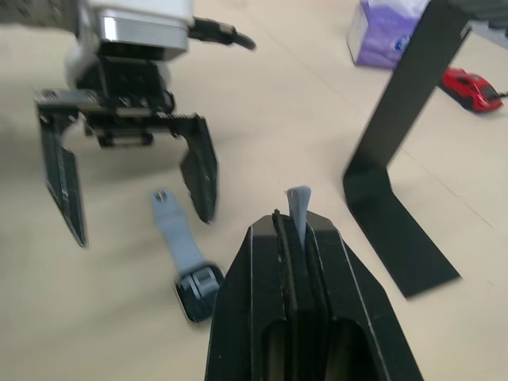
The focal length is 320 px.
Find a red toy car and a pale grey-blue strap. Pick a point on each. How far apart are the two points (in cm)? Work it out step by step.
Red toy car: pixel (475, 94), depth ≈ 40.4 cm
Pale grey-blue strap: pixel (170, 217), depth ≈ 26.3 cm
Difference across the image ≈ 38.6 cm
Depth difference = 40.4 − 26.3 = 14.1 cm
Total distance = √(difference across the image² + depth difference²) = √(38.6² + 14.1²) = 41.1 cm
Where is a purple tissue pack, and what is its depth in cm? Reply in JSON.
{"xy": [379, 33], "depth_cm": 42.4}
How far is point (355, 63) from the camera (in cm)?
45.4
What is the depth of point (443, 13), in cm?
16.7
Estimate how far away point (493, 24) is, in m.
0.15
